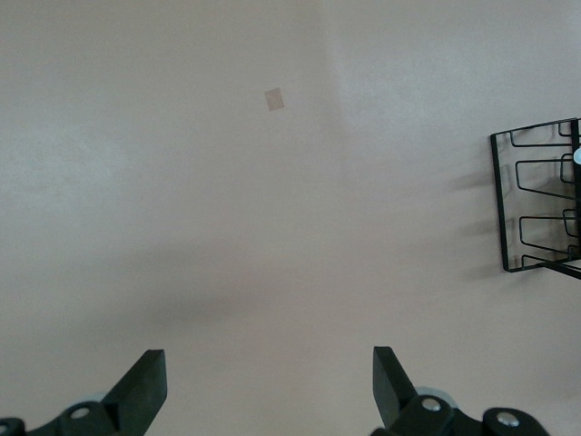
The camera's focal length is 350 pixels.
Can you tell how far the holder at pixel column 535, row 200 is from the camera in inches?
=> 22.0 inches
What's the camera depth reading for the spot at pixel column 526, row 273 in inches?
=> 22.7 inches
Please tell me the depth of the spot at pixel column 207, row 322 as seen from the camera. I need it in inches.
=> 22.6 inches
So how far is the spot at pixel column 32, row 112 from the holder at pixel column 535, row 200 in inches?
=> 31.0 inches
